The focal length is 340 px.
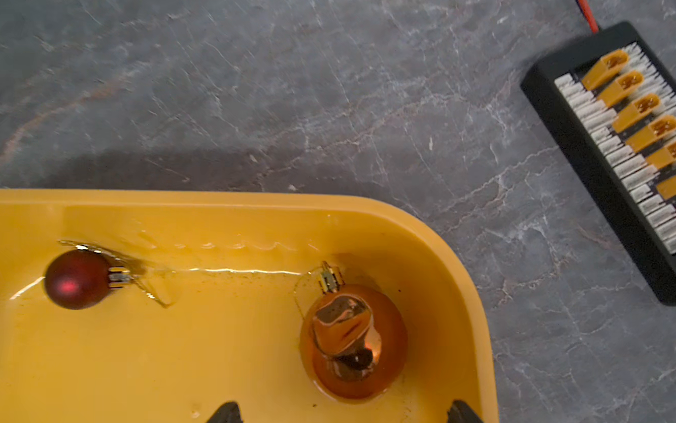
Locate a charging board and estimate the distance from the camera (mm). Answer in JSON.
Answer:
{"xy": [658, 160], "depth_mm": 175}

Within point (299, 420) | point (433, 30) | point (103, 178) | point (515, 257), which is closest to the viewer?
point (299, 420)

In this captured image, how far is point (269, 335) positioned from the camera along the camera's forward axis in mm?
175

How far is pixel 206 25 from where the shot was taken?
0.24 m

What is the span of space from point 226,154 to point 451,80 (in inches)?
5.84

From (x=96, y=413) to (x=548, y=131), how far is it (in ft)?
0.94

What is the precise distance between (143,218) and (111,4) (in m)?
0.19

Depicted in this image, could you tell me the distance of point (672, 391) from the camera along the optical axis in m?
0.16

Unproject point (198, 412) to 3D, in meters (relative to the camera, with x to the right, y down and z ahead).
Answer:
(-0.069, 0.094, 0.165)

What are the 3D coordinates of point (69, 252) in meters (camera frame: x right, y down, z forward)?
(-0.134, 0.019, 0.173)

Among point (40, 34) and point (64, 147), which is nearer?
point (64, 147)

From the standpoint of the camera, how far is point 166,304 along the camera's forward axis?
182 millimetres

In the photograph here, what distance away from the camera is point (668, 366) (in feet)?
0.54

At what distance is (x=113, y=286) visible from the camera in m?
0.18

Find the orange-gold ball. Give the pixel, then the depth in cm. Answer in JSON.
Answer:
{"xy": [352, 343], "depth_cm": 14.1}

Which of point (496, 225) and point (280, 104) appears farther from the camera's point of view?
point (280, 104)

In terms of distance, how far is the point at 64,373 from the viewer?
17.4 centimetres

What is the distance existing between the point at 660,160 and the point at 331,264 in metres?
0.18

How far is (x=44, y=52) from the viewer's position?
0.24 m
